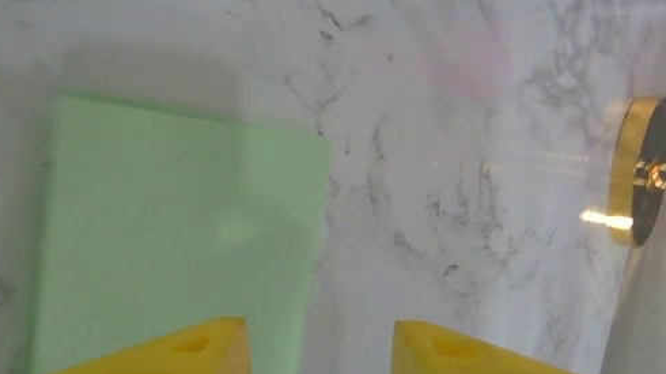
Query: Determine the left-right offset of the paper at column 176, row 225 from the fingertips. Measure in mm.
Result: Probably 43 millimetres left.
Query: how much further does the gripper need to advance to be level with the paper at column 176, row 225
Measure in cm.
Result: Approx. 6 centimetres.
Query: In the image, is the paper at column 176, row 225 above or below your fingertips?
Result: The paper at column 176, row 225 appears above the fingertips in the image.
